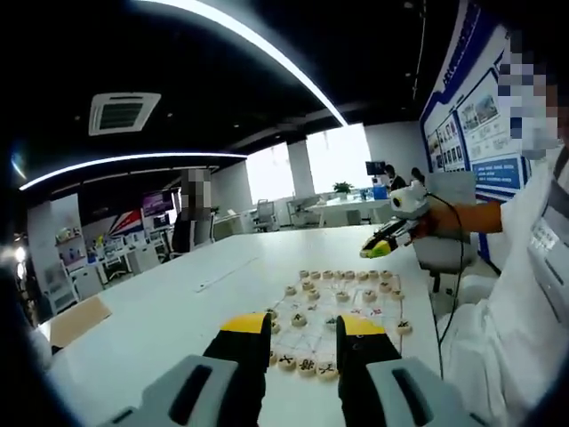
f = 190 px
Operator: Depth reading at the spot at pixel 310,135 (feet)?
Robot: 15.5
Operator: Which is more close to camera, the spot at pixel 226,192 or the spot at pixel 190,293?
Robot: spot at pixel 190,293
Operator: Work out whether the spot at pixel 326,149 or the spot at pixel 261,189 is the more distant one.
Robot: spot at pixel 261,189
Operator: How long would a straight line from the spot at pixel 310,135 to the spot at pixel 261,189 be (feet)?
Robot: 7.3
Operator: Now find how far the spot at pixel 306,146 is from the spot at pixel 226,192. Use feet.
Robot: 10.7
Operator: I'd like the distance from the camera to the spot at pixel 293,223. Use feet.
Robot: 16.1
